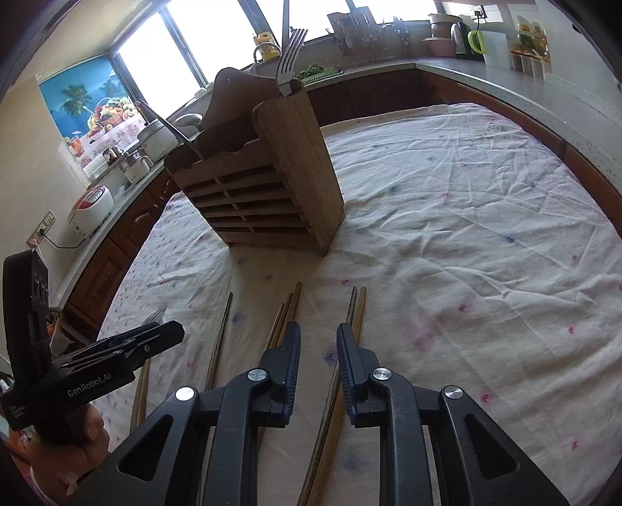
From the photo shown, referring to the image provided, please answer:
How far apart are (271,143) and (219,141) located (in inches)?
2.72

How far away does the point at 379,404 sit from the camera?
7.0cm

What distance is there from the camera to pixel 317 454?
0.113 metres

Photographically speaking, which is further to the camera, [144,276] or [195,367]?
[144,276]

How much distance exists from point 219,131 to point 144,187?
1205 mm

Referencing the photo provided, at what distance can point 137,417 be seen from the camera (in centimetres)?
16.4

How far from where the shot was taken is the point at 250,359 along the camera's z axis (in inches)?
6.83

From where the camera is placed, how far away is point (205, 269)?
0.271 metres

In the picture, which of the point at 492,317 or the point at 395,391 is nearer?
the point at 395,391

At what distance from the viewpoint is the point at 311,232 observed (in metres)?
0.198

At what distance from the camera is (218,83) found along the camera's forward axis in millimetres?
167

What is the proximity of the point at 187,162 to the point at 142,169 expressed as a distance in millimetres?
1424

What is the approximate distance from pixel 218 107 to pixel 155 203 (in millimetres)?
1179

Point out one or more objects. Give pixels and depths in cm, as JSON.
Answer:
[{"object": "wooden utensil holder", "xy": [268, 187], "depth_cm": 17.5}, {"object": "cloth-covered tabletop", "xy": [486, 218], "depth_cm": 17.2}]

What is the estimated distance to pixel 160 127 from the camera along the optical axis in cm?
127.5

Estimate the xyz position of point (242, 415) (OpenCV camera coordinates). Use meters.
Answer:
(-0.022, 0.044, 0.059)

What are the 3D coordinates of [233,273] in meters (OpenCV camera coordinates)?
(-0.089, 0.007, 0.247)

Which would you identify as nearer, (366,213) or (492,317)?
(492,317)
